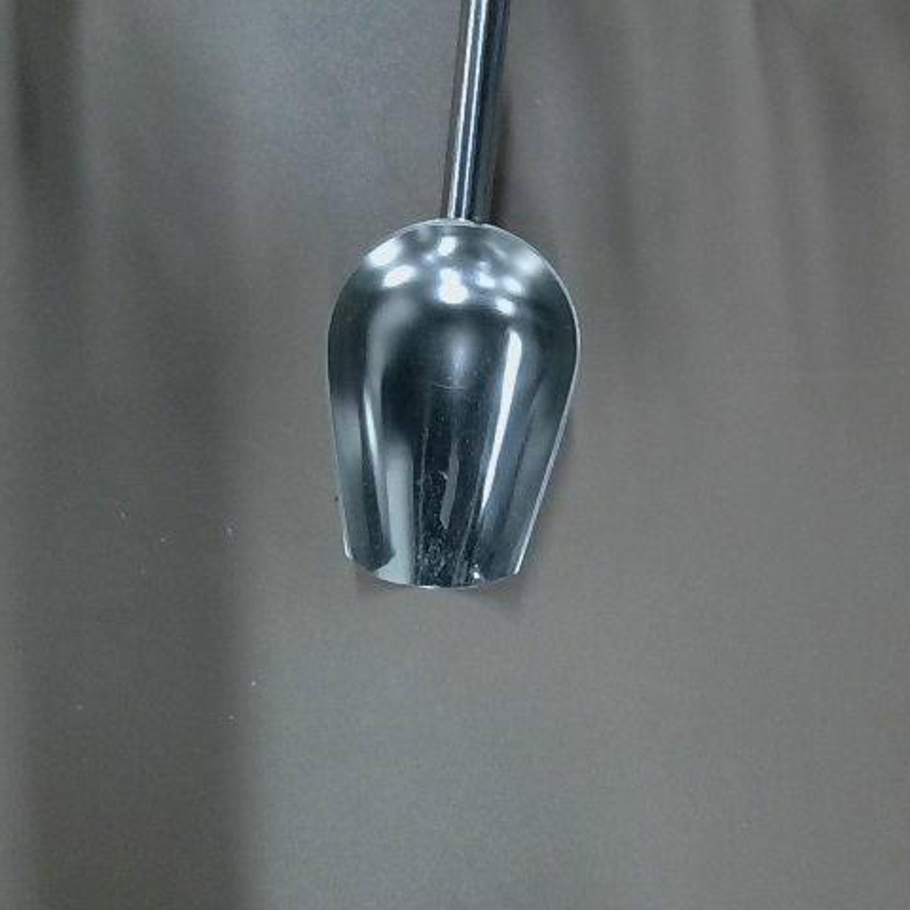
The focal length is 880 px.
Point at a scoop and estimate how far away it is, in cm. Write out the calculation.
Location: (452, 427)
Endpoints: (340, 294), (567, 294)
Span in pixels = 567 - 340 = 227 px
True span ~ 8.6 cm
Depth = focal length * true span / span in pixels = 880 * 8.6 / 227 = 33.3 cm
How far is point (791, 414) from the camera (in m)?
0.383
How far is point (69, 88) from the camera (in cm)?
36.2
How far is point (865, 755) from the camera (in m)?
0.382
